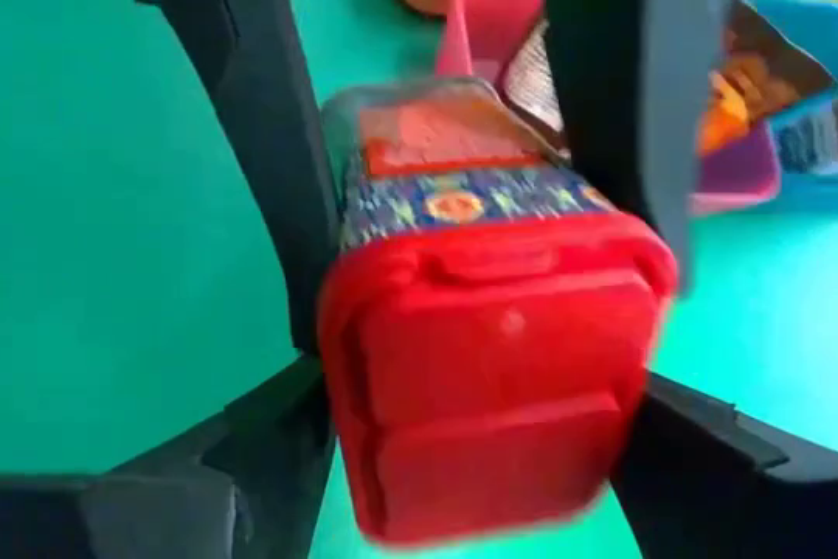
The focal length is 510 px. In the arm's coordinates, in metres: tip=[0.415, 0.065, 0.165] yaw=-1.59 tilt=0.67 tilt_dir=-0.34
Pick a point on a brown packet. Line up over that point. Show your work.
Brown packet: at (770, 75)
Spot straight below the gripper: (466, 368)
Gap right in the picture ~ 0.172 m
Gap up in the picture ~ 0.145 m
Picture right, in the arm's axes = (cos(yaw), sin(yaw)) = (cos(-1.59), sin(-1.59)) = (-0.019, -1.000)
Picture up, in the arm's axes = (-sin(yaw), cos(yaw)) = (1.000, -0.019)
Move = gap right * picture right + gap up * picture up = 0.172 * (-0.019, -1.000) + 0.145 * (1.000, -0.019) = (0.142, -0.175) m
Target = tip + move = (0.415, 0.065) + (0.142, -0.175) = (0.557, -0.110) m
Distance to move = sqrt(0.142**2 + (-0.175)**2) = 0.225 m
Already lined up (within 0.02 m)? 0.225 >= 0.02, so no
